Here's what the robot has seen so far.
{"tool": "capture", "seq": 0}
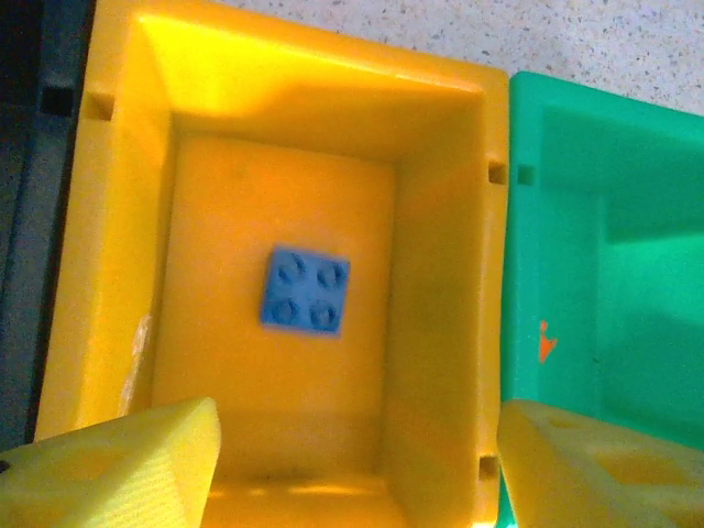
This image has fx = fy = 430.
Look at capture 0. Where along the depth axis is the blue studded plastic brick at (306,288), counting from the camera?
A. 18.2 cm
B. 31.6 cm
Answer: A
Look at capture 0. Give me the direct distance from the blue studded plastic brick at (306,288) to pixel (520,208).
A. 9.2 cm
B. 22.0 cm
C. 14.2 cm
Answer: A
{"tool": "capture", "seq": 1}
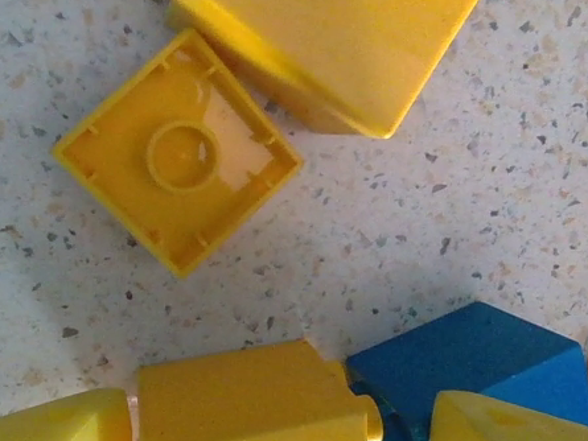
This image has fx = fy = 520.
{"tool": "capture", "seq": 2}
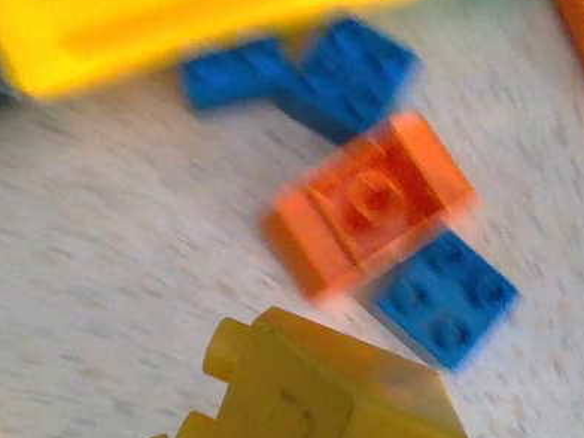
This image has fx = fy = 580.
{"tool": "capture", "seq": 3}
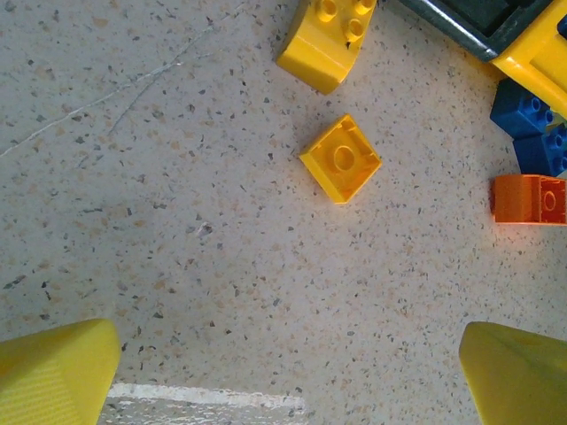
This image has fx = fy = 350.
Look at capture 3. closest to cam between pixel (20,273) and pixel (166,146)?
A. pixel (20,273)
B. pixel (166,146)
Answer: A
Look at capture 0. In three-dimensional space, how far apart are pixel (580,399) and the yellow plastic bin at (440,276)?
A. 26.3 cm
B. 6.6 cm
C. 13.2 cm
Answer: C
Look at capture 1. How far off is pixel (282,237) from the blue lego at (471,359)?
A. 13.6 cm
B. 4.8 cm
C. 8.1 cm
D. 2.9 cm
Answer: B
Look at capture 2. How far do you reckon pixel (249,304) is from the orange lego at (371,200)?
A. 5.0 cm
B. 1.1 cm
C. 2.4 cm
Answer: A
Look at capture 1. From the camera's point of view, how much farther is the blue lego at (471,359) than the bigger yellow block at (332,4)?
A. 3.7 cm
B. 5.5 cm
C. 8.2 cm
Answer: A
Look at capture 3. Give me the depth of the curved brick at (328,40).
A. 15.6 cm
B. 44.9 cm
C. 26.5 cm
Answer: A
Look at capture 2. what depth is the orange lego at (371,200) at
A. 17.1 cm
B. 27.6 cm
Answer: A
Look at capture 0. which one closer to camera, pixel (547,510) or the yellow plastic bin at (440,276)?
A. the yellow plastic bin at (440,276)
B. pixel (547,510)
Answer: B
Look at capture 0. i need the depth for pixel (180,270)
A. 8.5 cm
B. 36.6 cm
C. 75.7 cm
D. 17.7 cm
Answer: D
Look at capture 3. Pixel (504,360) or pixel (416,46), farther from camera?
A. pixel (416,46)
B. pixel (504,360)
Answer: A
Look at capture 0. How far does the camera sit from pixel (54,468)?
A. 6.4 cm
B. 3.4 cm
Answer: A
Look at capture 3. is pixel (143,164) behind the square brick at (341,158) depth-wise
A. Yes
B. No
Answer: B
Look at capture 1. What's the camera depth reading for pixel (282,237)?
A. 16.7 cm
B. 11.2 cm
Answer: B
